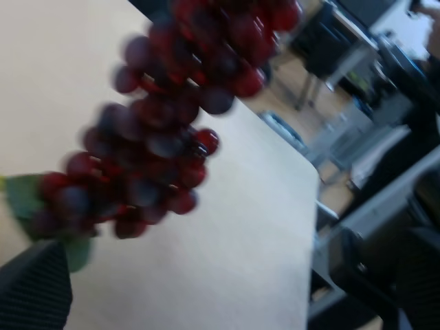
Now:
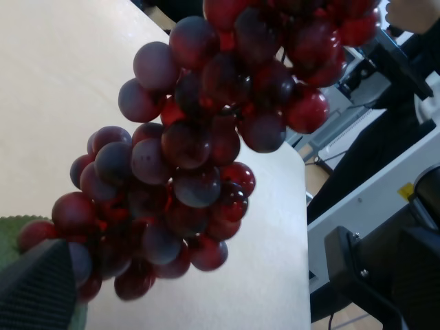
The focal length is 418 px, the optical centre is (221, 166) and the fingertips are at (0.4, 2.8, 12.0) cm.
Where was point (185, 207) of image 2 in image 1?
[157, 158]
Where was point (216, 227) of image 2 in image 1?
[185, 177]
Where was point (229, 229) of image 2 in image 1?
[196, 178]
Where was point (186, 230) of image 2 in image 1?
[160, 178]
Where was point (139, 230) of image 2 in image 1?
[126, 179]
